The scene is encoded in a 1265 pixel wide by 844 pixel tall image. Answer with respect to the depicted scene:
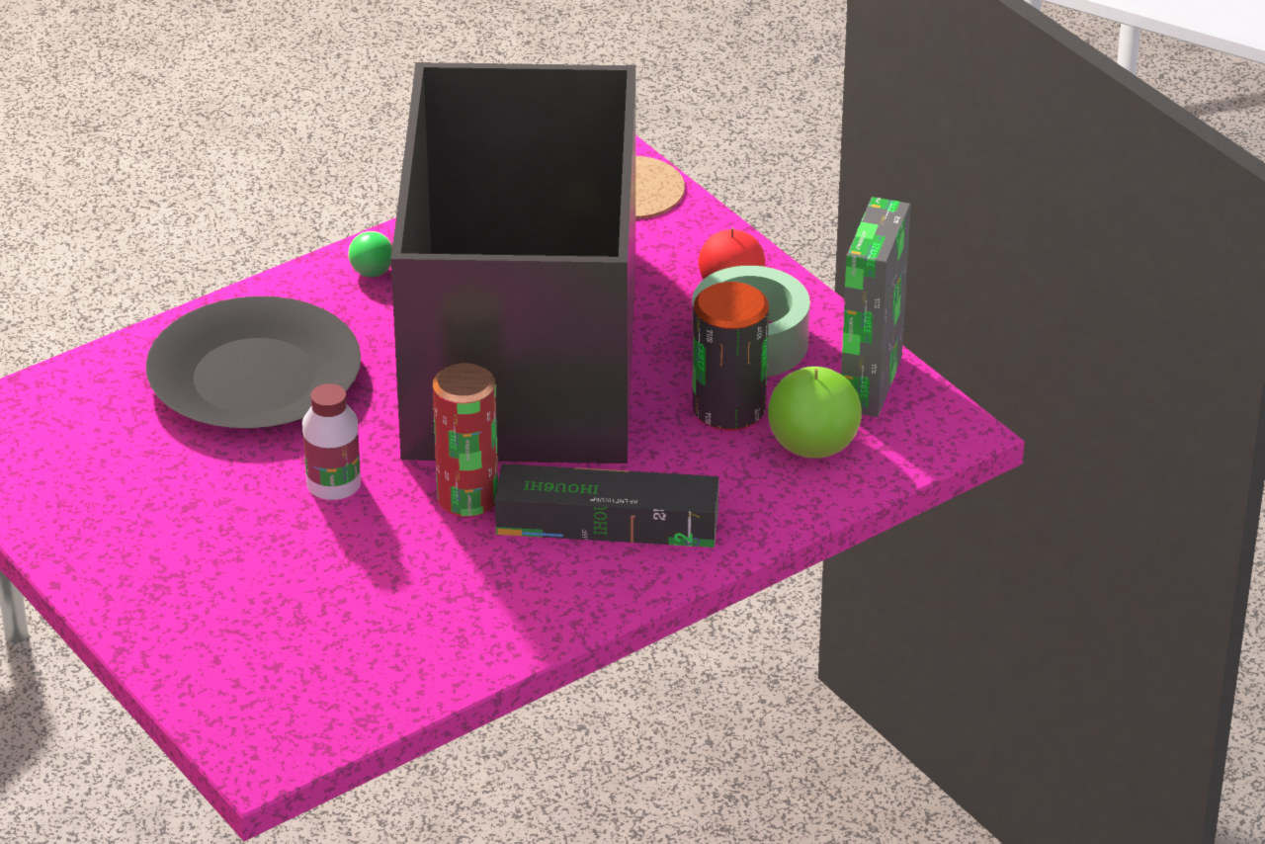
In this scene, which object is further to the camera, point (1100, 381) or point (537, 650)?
point (1100, 381)

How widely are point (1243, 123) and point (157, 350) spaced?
234.8 centimetres

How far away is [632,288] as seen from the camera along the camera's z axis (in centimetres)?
343.9

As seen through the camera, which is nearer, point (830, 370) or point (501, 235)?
point (830, 370)

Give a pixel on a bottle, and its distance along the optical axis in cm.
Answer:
(331, 445), 324.2 cm

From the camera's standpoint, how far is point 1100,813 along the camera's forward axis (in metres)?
4.031

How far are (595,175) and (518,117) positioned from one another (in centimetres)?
9.5

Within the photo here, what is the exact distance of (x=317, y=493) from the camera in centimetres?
328.1

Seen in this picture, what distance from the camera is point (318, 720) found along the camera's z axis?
306.3cm

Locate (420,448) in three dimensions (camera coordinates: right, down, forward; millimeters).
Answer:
(-186, 23, 3314)

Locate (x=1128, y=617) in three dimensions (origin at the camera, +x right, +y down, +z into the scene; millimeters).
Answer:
(505, 199, 3845)

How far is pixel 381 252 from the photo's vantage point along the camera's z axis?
350.6 centimetres

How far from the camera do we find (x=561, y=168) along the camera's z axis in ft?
11.412

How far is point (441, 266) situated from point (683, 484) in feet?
0.920

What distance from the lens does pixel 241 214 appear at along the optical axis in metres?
5.164

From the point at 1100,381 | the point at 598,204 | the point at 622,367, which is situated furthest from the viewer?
the point at 1100,381

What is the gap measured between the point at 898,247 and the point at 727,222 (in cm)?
32.7

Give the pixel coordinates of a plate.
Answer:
(251, 361)

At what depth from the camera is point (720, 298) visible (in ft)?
10.841
